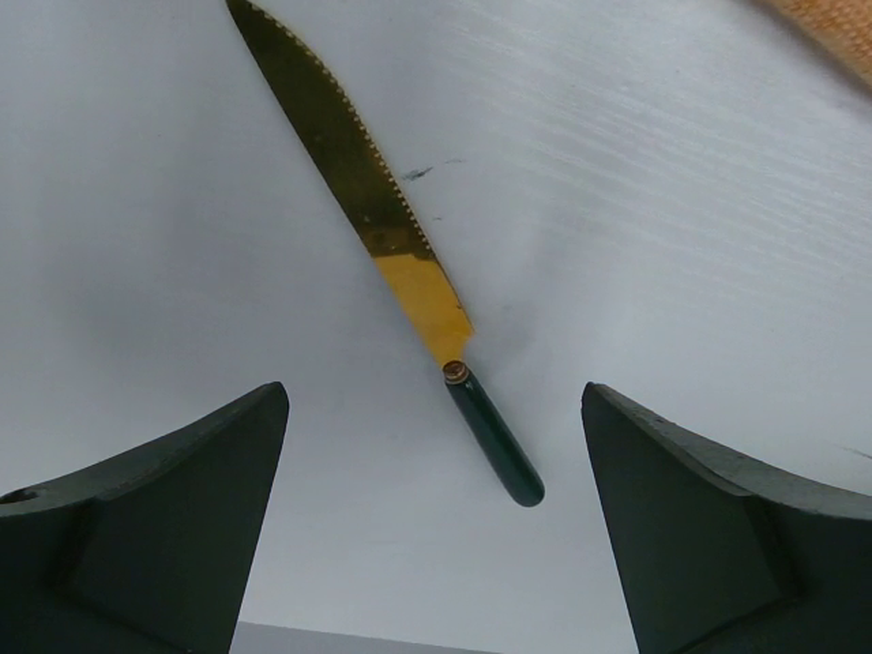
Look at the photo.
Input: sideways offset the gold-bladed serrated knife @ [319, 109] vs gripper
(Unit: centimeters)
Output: Left: 2.6 centimeters.
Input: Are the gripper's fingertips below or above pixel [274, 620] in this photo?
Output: Above.
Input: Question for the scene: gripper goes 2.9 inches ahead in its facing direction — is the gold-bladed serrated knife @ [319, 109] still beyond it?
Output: No.
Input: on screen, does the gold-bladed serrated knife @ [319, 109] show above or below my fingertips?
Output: Above.
